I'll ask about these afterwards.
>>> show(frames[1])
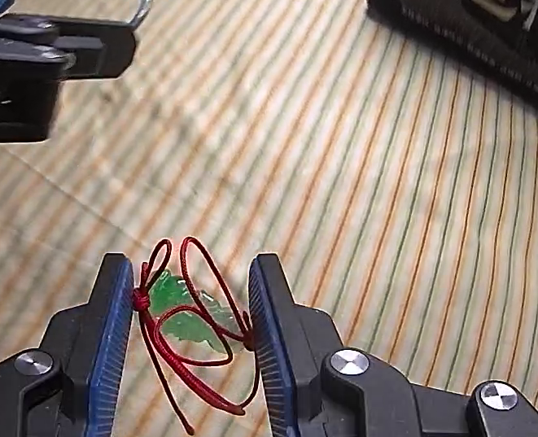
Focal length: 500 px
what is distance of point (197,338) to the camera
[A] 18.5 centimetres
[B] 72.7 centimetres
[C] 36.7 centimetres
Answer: [A] 18.5 centimetres
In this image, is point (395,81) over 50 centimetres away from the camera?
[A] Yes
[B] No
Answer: [B] No
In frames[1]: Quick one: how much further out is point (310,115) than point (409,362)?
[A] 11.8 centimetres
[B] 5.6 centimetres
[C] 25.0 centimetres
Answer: [B] 5.6 centimetres
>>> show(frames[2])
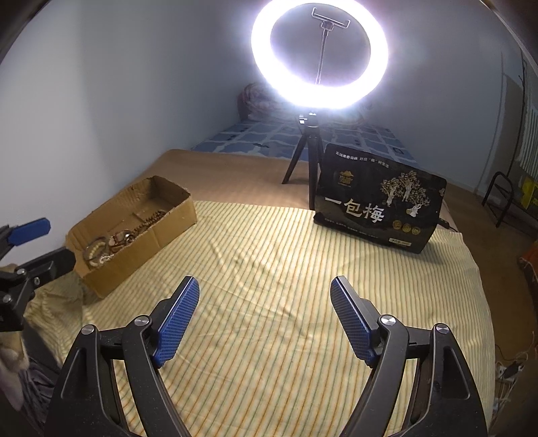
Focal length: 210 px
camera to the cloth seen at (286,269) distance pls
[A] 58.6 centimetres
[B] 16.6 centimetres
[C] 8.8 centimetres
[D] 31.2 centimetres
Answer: [D] 31.2 centimetres
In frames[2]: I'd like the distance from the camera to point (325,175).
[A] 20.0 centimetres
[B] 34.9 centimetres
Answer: [B] 34.9 centimetres
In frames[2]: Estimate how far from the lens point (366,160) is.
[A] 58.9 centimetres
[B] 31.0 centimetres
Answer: [B] 31.0 centimetres
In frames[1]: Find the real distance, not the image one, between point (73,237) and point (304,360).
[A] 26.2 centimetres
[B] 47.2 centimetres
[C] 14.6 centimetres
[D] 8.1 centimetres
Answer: [C] 14.6 centimetres
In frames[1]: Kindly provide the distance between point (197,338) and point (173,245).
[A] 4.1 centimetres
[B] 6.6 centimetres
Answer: [A] 4.1 centimetres
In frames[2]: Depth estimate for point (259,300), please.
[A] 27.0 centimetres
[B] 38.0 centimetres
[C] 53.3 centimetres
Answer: [A] 27.0 centimetres
